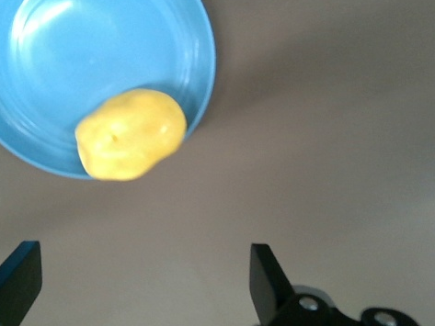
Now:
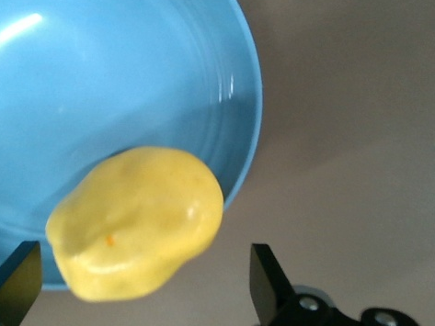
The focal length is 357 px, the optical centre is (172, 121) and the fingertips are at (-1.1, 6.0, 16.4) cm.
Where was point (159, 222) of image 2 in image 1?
[145, 129]
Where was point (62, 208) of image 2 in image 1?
[87, 119]
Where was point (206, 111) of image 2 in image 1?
[182, 72]
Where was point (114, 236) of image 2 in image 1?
[117, 135]
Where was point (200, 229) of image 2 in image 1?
[169, 136]
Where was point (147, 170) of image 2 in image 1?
[140, 99]
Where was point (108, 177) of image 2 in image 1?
[117, 102]
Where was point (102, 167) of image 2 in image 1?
[113, 98]
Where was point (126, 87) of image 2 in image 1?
[133, 51]
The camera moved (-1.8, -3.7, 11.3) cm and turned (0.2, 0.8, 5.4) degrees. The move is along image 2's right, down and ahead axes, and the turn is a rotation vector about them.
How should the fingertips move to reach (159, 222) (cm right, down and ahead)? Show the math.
Match in image 1: (145, 129)
Lens distortion: small
Without the rotation = (145, 129) rotated by (-0.2, -0.8, -5.4) degrees = (141, 133)
Disparity in y = 133 - 222 = -89 px
Pixels from centre = 133 - 121 = 12 px
Depth = (focal length * move down - pixels from centre * move ahead) / disparity = (357 * (-3.7) - 12 * 11.3) / (-89) = (-1320.9 - 135.6) / (-89) = -1456.5 / (-89) = 16.4 cm
Right of the camera = (x - centre x) * depth / focal length = (159 - 172) * 16.4 / 357 = -0.6 cm
Down from the camera = (y - centre y) * depth / focal length = (222 - 121) * 16.4 / 357 = 4.6 cm
Offset = (right, down, depth) - fingertips = (-0.6, 4.6, 16.4) - (-1.1, 6.0, 16.4) = (0.5, -1.4, 0.0) cm
Would closing now pinch that exact spot? maybe
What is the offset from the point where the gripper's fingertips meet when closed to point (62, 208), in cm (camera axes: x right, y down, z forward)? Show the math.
Match in image 1: (87, 119)
Lens distortion: small
Without the rotation = (87, 119) rotated by (-0.2, -0.8, -5.4) degrees = (82, 129)
Disparity in y = 129 - 208 = -79 px
Pixels from centre = 129 - 121 = 8 px
Depth = (focal length * move down - pixels from centre * move ahead) / disparity = (357 * (-3.7) - 8 * 11.3) / (-79) = (-1320.9 - 90.4) / (-79) = -1411.3 / (-79) = 17.9 cm
Right of the camera = (x - centre x) * depth / focal length = (62 - 172) * 17.9 / 357 = -5.5 cm
Down from the camera = (y - centre y) * depth / focal length = (208 - 121) * 17.9 / 357 = 4.4 cm
Offset = (right, down, depth) - fingertips = (-5.5, 4.4, 17.9) - (-1.1, 6.0, 16.4) = (-4.4, -1.6, 1.5) cm
Would closing now pinch that exact spot? no
